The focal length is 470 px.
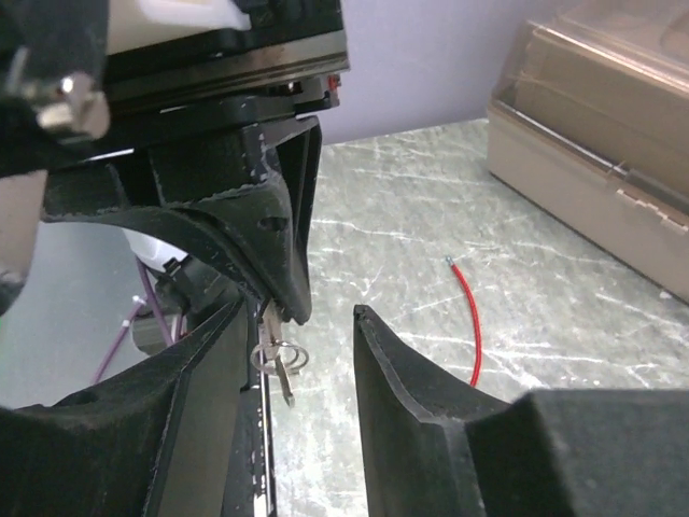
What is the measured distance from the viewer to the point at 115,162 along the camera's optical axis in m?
0.09

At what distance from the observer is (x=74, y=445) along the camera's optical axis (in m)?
0.04

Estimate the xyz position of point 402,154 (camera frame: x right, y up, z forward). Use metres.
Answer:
(0.081, 0.148, 0.671)

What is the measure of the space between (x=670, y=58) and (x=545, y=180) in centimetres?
16.7

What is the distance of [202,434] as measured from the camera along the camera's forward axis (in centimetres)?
8.9

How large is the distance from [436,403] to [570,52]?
483mm

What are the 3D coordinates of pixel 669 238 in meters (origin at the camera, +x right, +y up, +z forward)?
(0.310, 0.019, 0.464)

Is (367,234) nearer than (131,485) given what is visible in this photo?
No

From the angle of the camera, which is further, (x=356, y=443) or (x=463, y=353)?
(x=463, y=353)

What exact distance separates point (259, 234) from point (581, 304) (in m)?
0.48

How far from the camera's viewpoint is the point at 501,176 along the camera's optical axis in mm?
616

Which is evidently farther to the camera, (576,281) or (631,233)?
(576,281)

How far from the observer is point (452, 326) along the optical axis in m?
0.51

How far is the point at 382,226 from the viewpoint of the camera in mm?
600

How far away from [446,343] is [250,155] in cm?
44.6

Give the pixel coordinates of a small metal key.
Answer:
(281, 361)

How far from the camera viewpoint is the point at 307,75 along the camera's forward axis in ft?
0.31

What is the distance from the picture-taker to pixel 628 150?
0.46 m
